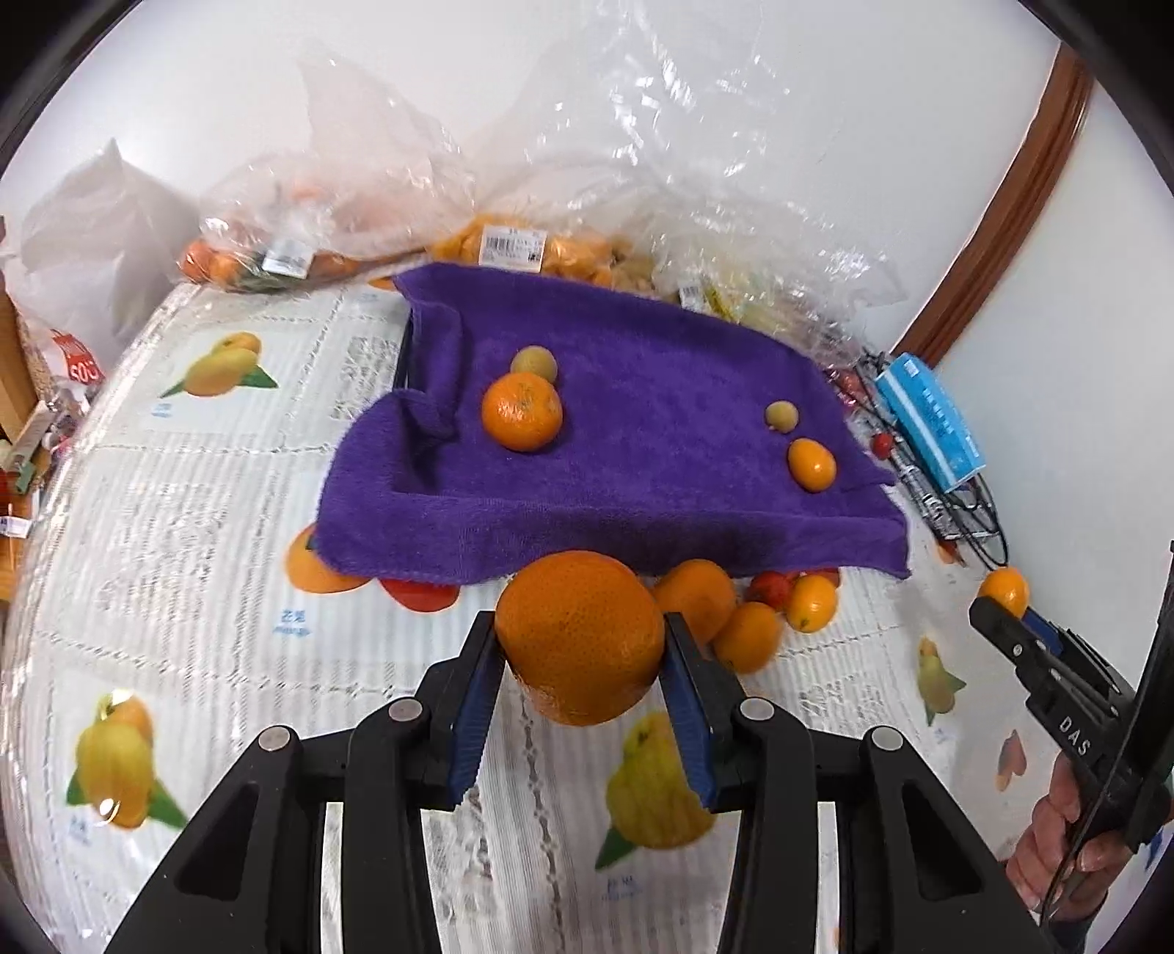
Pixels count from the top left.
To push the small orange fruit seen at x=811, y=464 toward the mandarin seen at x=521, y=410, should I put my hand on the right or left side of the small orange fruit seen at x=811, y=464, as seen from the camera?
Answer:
right
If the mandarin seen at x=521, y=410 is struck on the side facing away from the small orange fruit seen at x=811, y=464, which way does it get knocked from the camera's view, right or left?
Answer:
right
